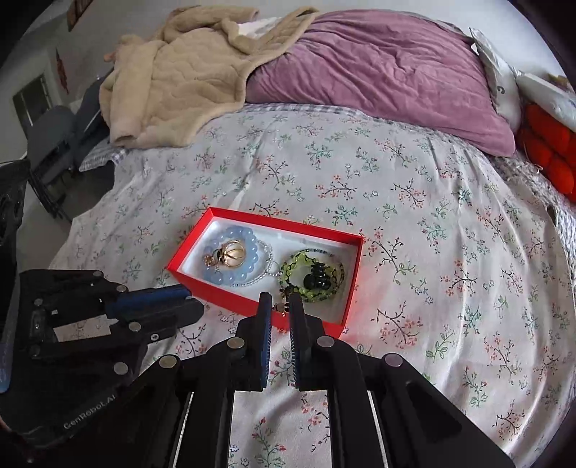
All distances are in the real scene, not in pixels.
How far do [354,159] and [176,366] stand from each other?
359 mm

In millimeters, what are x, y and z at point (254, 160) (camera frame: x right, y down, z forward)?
(-48, -148, 373)

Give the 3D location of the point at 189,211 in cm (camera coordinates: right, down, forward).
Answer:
(-14.7, -5.2, 33.1)

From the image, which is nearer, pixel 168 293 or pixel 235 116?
pixel 168 293

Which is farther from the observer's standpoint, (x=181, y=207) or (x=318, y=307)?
(x=181, y=207)

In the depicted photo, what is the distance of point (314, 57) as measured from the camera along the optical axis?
17.47 inches

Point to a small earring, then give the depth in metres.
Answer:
(281,307), 0.193 metres

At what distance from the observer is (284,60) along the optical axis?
0.47m

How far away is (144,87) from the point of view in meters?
0.53

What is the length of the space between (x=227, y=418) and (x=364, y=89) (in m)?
0.63

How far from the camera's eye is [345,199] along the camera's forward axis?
30.7 cm

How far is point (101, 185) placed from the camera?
0.66m

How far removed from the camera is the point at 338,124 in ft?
1.25

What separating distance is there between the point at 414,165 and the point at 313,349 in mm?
348

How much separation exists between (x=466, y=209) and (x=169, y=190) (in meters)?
0.51

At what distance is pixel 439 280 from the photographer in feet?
0.69

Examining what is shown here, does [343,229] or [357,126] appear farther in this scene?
[357,126]

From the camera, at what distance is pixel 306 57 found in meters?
0.45
